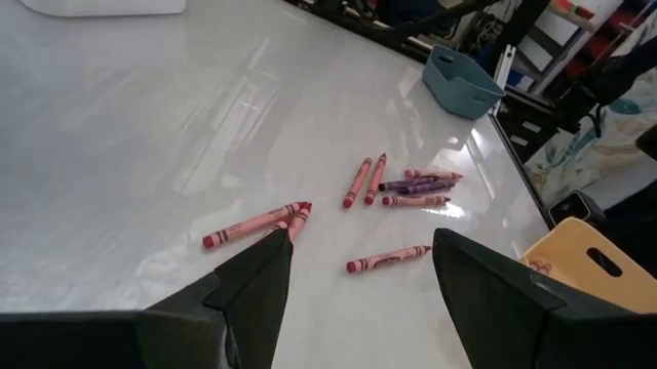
Prompt: The longer crayon @ 242,229, left of the hand or right of it?
Response: left

Prompt: The pink crayon @ 380,169, left of the hand or right of it?
Response: right

Prompt: How far does the hand need to go straight ahead to be even with the pink crayon @ 380,169 in metres? Digits only.
Response: 0.263

